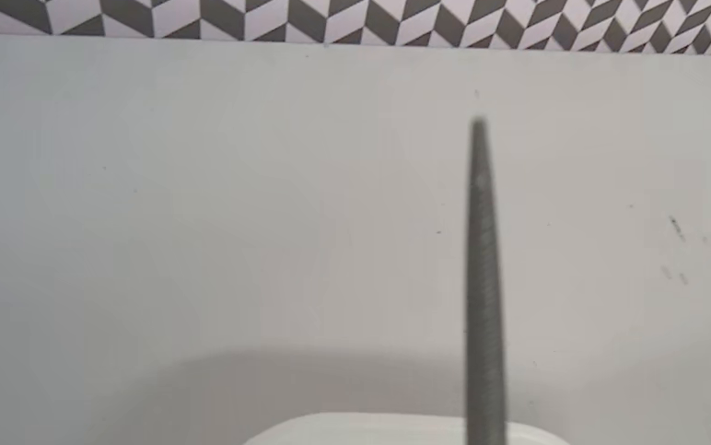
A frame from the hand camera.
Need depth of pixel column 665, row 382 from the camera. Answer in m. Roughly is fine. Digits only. 0.35
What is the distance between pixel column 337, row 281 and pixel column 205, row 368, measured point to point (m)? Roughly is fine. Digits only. 0.08
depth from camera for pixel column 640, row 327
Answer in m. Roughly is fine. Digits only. 0.37
